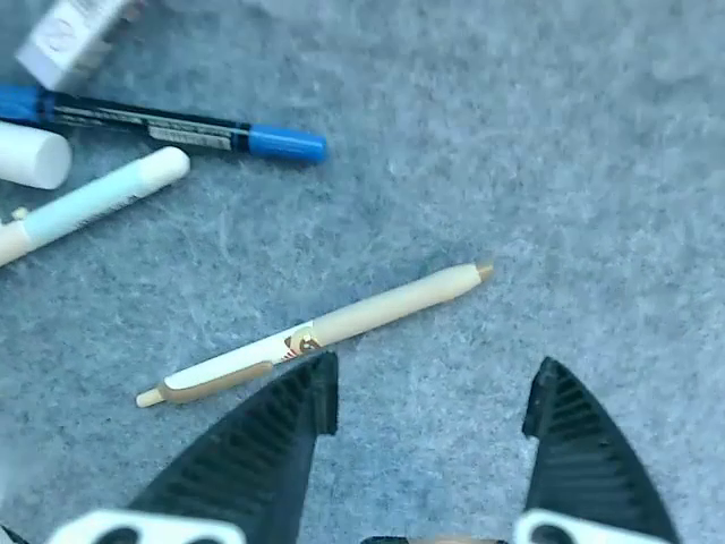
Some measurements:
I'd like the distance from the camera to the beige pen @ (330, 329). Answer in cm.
18.5 centimeters

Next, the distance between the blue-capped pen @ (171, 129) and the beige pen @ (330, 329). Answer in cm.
8.8 centimeters

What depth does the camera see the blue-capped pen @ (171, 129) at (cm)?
17.5 centimeters

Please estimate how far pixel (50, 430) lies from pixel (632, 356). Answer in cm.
23.1 centimeters

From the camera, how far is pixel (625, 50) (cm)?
17.0 centimeters

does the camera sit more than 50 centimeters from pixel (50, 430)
no

